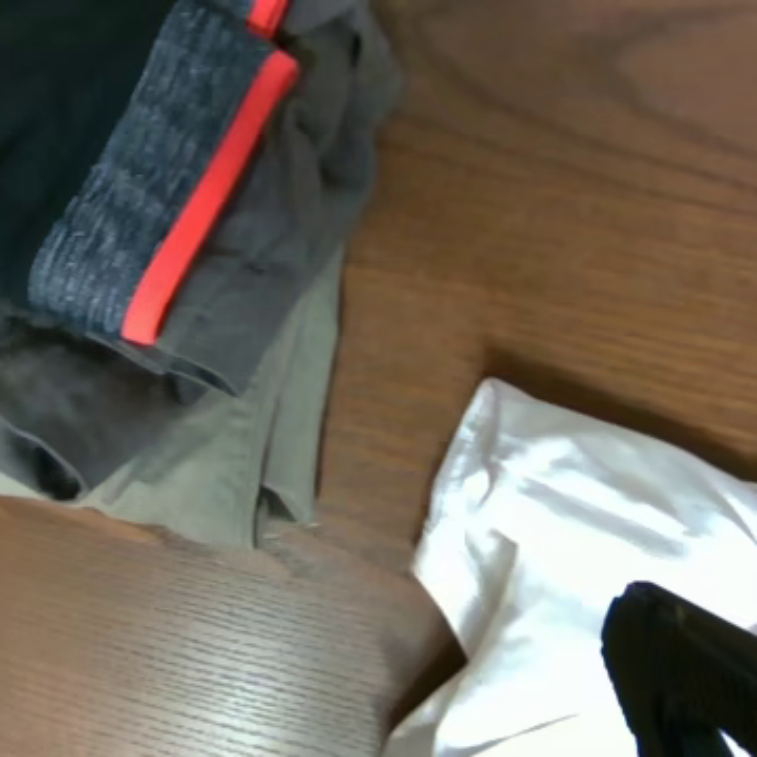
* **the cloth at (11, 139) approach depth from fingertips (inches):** 6.6
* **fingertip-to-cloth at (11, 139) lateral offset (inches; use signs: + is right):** -3.6
